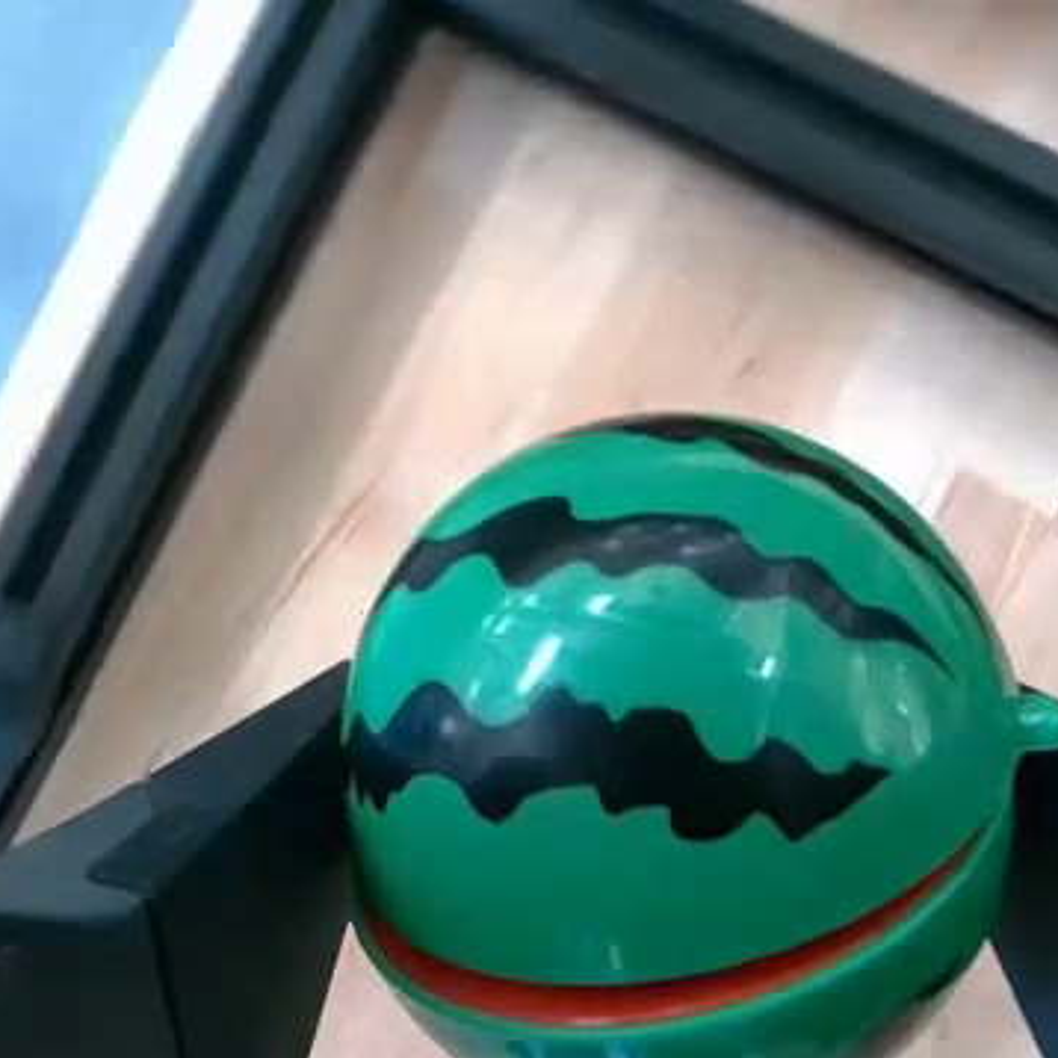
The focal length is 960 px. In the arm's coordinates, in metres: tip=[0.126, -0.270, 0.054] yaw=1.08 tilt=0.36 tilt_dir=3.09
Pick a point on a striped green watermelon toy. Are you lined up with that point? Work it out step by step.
Striped green watermelon toy: at (675, 710)
Going straight down, the gripper lands at: (654, 697)
Offset right in the picture ≈ 0.004 m
Offset up in the picture ≈ 0.008 m
Picture right, in the arm's axes = (cos(yaw), sin(yaw)) = (cos(1.08), sin(1.08)) = (0.471, 0.882)
Picture up, in the arm's axes = (-sin(yaw), cos(yaw)) = (-0.882, 0.471)
Move = offset right × picture right + offset up × picture up = 0.004 × (0.471, 0.882) + 0.008 × (-0.882, 0.471) = (-0.005, 0.007) m
Goal = tip + move = (0.126, -0.270) + (-0.005, 0.007) = (0.121, -0.263) m
Distance to move = √((-0.005)² + 0.007²) = 0.009 m
Lined up (within 0.02 m)? 0.009 < 0.02, so yes
